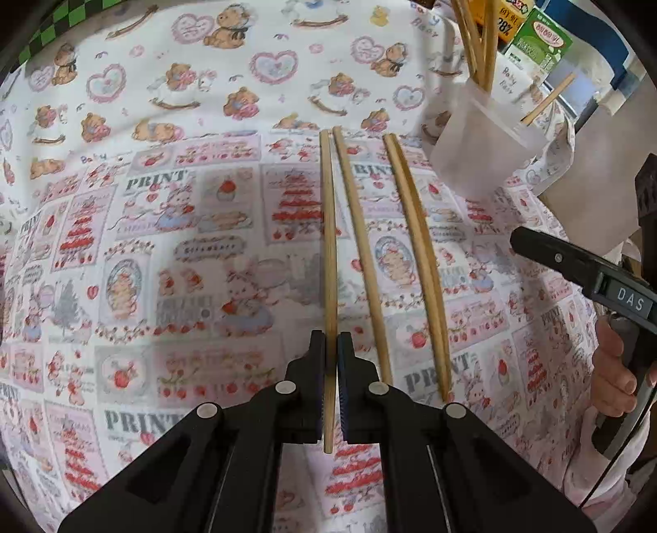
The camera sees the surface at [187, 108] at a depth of 147 millimetres.
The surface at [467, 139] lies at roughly 173 millimetres from the camera.
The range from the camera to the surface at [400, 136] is 238 millimetres.
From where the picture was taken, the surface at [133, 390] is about 94 millimetres away.
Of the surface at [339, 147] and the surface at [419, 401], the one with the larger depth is the surface at [339, 147].
